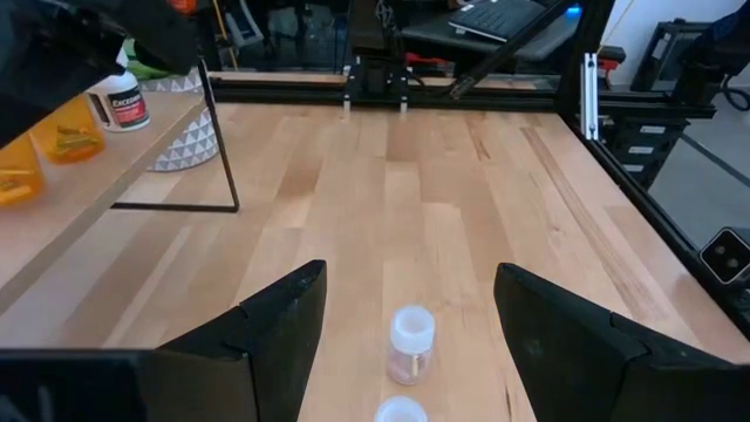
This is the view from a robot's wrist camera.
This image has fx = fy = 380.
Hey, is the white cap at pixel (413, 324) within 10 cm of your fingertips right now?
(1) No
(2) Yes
1
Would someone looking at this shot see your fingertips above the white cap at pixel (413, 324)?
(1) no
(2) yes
2
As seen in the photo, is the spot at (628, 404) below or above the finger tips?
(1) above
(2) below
2
